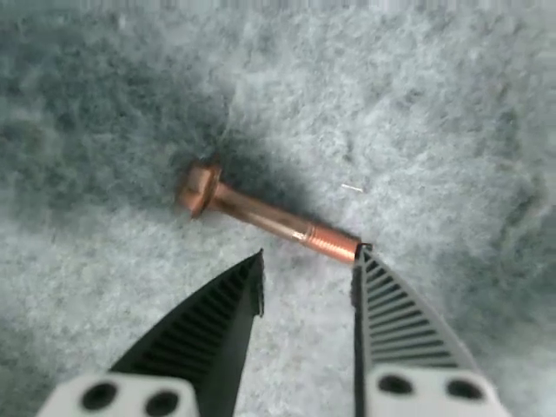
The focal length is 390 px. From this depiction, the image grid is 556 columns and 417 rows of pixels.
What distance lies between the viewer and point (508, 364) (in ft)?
0.590

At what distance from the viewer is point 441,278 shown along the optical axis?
0.544 ft

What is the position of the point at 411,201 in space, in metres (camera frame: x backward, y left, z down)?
(-0.158, -0.053, -0.002)

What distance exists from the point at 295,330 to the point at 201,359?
0.074 m

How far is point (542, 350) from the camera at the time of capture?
18.3 centimetres

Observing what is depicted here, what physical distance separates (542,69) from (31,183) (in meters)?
0.199

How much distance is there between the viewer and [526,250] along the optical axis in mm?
173

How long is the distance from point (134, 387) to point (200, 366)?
0.62 inches

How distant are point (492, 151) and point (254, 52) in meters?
0.104

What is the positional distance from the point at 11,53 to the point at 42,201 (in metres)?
0.047

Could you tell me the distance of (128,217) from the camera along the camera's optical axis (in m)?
0.137

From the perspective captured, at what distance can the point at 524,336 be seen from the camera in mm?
179

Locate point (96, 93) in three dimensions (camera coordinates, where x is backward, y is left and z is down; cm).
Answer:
(-12.9, 6.0, -3.8)

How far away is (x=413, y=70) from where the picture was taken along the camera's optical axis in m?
0.151

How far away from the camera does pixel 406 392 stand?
0.074 metres

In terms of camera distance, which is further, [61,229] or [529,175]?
[529,175]

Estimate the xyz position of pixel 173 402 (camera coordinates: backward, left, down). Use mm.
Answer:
(-73, 20, 36)

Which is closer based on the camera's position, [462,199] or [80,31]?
[80,31]

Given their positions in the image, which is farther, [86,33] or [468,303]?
[468,303]

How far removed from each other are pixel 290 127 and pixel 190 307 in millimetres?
74

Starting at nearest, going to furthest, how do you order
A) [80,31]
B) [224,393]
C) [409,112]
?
[224,393], [80,31], [409,112]

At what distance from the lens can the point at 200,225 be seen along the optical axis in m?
0.142

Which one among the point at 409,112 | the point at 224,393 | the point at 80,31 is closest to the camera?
the point at 224,393
